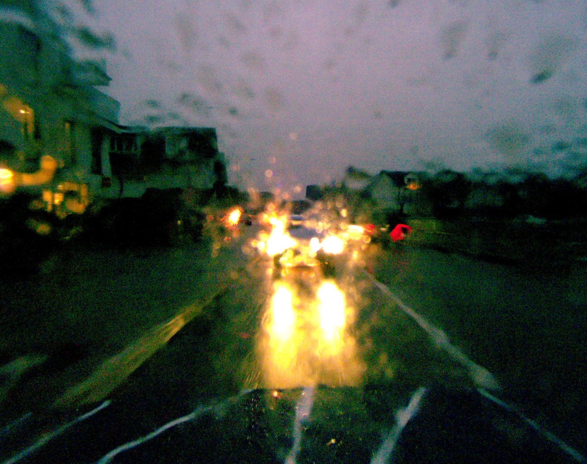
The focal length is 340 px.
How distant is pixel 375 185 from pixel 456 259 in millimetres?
57558

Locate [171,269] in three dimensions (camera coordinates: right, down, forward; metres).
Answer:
(-3.50, 1.06, 10.01)

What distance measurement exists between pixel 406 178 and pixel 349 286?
55625 mm

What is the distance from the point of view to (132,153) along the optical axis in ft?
102

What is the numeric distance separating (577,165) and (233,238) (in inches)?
1872

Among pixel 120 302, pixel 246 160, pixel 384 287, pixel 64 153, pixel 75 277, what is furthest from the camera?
pixel 246 160

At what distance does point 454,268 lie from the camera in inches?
379

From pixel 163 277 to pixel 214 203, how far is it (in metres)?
20.9

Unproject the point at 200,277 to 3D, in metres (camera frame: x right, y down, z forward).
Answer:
(-2.46, 1.20, 9.25)

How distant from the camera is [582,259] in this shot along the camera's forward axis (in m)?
8.64

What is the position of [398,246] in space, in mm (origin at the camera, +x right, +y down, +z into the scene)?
(4340, 566, 13659)

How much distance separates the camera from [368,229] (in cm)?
1466

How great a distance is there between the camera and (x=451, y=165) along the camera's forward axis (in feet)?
175

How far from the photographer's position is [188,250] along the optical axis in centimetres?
1465

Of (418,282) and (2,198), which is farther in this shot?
(2,198)

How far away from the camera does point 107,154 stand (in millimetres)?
20604

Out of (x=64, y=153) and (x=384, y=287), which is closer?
(x=384, y=287)

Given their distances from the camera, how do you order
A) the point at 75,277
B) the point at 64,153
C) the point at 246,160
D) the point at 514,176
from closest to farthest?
the point at 75,277 → the point at 64,153 → the point at 514,176 → the point at 246,160

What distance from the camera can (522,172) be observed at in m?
24.7

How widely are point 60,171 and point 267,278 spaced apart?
525 inches

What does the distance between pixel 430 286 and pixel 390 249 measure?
622 centimetres

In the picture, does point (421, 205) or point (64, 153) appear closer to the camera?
point (64, 153)

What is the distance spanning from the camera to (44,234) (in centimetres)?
825
